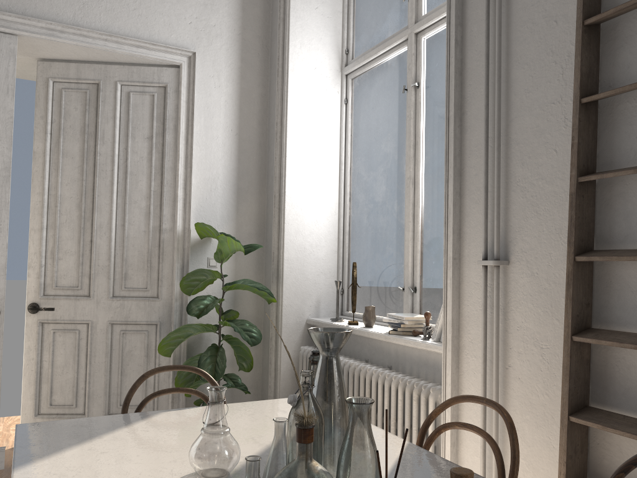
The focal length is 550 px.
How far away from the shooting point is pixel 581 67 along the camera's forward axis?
5.89 feet

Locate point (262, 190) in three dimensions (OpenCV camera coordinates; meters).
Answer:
(-0.45, -0.42, 4.41)

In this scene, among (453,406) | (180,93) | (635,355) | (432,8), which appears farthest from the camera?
(180,93)

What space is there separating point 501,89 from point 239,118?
256 cm

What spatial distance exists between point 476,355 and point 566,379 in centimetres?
53

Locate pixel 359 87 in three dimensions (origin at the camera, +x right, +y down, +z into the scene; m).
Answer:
(0.31, -1.19, 4.20)

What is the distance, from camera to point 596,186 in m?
1.84

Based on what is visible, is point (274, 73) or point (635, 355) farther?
point (274, 73)

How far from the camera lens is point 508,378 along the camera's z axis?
2139 mm

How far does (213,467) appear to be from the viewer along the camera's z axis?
53.9 inches

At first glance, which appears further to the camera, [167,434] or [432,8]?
[432,8]

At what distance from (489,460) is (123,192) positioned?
10.2 feet

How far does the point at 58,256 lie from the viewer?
4.04 m

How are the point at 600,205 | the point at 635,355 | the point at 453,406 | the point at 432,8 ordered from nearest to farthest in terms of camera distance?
the point at 635,355 < the point at 600,205 < the point at 453,406 < the point at 432,8

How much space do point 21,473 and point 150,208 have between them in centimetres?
286

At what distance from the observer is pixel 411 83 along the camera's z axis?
11.6ft

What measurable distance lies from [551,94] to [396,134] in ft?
5.81

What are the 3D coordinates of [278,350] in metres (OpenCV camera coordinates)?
(-0.30, 0.78, 4.06)

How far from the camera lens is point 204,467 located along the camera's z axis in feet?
4.49

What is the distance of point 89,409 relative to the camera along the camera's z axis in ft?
13.1

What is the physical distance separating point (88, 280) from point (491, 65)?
10.3 ft

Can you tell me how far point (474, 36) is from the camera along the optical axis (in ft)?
7.81
